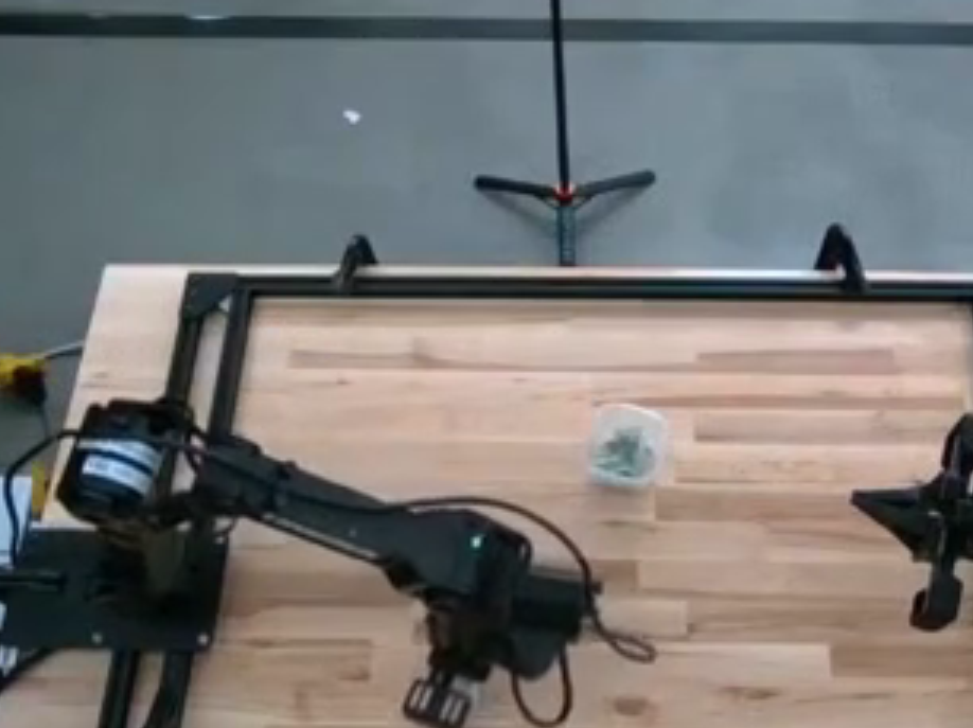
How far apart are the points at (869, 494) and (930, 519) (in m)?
0.056
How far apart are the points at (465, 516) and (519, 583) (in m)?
0.080
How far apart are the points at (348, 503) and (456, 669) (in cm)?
24.6
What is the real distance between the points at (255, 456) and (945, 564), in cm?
56.6
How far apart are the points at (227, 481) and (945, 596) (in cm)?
56.8
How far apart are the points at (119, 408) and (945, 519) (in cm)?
67.1
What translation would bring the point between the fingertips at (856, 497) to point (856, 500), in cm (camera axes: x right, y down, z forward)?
-0.2, 0.2, -0.6
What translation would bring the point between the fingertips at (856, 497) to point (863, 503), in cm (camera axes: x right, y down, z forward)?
0.3, 0.5, -0.9
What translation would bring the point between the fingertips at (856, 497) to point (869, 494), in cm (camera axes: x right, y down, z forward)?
0.9, -0.3, -0.7
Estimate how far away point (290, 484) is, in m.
0.703
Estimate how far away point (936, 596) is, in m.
0.836
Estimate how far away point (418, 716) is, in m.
0.880
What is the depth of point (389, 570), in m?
0.764
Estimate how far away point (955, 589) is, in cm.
83.7
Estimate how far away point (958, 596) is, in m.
0.840
